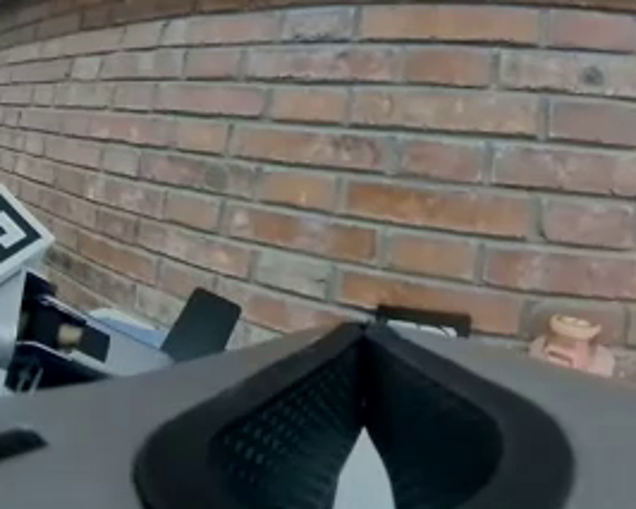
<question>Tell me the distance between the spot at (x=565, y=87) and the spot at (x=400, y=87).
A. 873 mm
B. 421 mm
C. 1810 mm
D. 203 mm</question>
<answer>D. 203 mm</answer>
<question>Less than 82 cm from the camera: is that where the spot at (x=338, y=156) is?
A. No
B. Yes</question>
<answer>B. Yes</answer>
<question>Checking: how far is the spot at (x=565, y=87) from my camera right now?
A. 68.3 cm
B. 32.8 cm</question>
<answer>B. 32.8 cm</answer>
